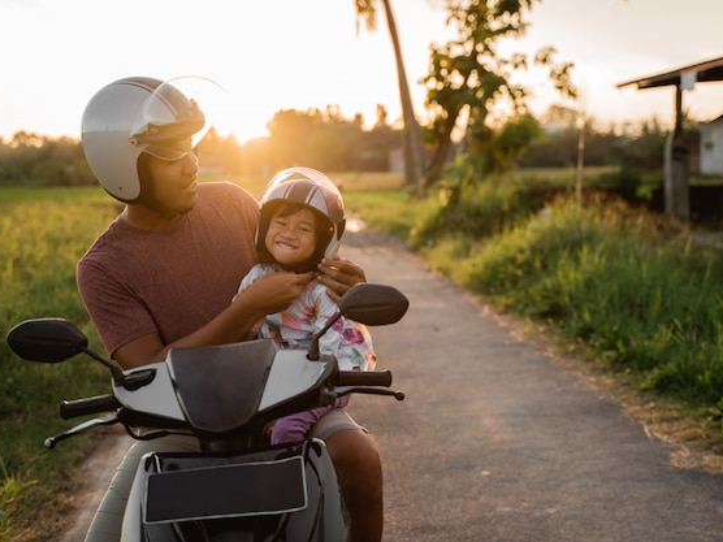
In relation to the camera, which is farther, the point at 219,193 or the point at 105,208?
the point at 105,208

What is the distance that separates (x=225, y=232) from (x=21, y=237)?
13.2m

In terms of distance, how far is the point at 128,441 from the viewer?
5.22 meters

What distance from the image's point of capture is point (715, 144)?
135 ft

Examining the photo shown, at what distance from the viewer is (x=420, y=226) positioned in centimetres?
1705

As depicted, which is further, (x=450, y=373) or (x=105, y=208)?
(x=105, y=208)

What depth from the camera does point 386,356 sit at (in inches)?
287

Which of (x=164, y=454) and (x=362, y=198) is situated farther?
(x=362, y=198)

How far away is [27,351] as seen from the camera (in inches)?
79.1

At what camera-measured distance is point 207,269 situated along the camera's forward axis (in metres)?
2.84

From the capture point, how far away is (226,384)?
6.14 feet

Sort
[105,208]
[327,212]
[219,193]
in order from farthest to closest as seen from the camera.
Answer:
1. [105,208]
2. [219,193]
3. [327,212]

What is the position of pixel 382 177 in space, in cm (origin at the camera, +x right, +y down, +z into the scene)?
(147, -640, 6046)

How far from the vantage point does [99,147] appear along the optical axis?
2.50 m

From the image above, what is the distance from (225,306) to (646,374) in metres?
4.05

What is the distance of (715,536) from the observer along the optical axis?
367 cm

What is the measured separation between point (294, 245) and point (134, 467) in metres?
0.74

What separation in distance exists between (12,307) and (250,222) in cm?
483

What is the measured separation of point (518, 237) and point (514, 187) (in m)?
4.41

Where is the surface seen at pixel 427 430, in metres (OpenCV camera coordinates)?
(0.39, 0.95, 5.26)

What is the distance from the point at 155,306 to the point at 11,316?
188 inches

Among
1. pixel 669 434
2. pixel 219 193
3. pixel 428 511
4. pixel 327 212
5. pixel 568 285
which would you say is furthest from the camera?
pixel 568 285

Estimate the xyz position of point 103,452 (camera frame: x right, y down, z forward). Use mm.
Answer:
(-1453, 1025, 4997)
